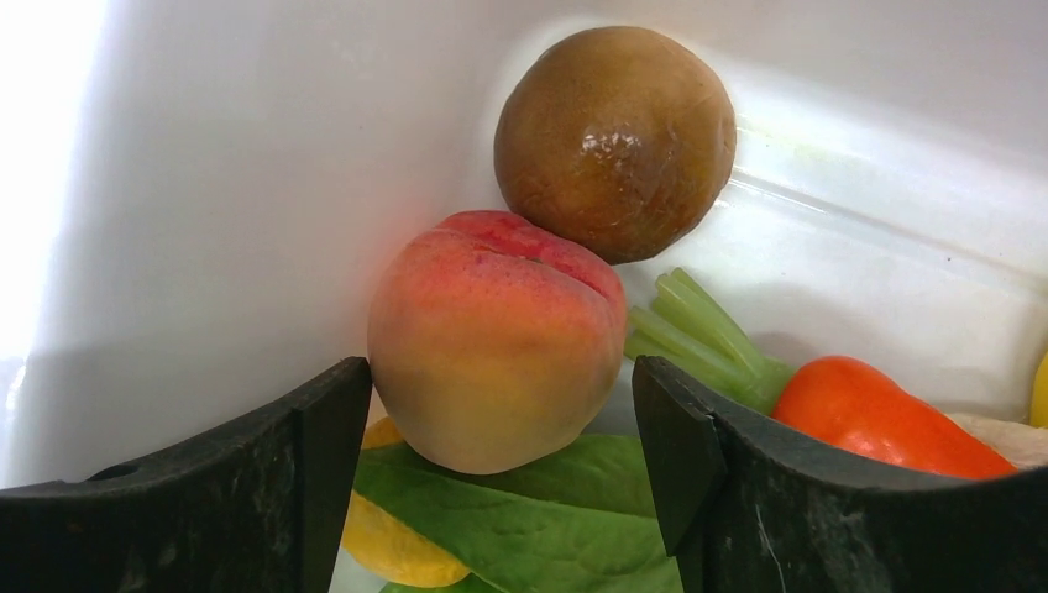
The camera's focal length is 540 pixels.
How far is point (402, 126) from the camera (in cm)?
19.9
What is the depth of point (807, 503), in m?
0.061
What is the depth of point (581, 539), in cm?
15.1
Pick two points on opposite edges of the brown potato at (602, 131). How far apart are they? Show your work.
Physical span ≈ 7.2 cm
Endpoints: (519, 81), (714, 198)
Span in pixels = √((714 - 519)² + (198 - 81)²) = 227 px
